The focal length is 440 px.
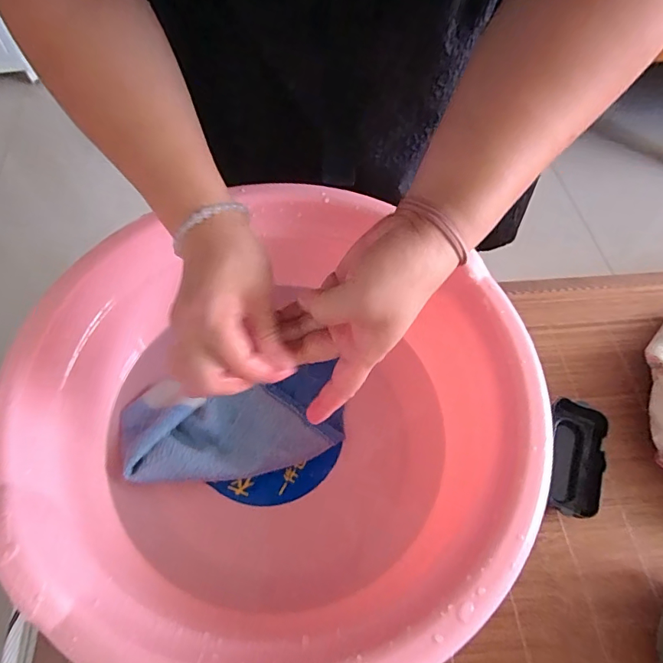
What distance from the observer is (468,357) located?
1.220 feet

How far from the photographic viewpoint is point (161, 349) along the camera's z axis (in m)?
0.44

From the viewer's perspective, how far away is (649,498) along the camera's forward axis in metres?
0.42

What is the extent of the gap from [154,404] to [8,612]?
1.13m

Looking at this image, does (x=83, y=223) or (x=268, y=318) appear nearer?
(x=268, y=318)

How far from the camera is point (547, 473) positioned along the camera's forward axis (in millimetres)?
288

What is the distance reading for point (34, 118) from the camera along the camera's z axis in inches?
57.45

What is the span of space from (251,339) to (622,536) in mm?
394

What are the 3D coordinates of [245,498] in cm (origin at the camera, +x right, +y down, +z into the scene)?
(-8.3, 15.8, 39.8)

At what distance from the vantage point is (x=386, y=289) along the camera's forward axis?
240 mm

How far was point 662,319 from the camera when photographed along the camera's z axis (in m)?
0.53

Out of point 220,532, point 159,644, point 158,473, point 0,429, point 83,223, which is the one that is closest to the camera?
point 159,644

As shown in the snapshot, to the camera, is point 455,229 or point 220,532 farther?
point 220,532

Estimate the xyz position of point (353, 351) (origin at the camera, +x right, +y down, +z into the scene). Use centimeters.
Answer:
(1.2, 1.3, 26.9)

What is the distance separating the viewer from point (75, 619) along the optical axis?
228 mm

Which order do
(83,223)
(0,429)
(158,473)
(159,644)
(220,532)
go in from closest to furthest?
(159,644) < (0,429) < (158,473) < (220,532) < (83,223)

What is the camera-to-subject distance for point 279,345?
0.28 m

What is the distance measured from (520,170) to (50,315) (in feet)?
1.13

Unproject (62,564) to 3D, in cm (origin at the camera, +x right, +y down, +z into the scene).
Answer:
(-16.6, 14.4, 24.9)

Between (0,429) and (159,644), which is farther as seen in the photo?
(0,429)

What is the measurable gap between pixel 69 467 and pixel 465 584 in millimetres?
292

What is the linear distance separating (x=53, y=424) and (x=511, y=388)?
34.6cm

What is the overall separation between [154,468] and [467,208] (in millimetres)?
316
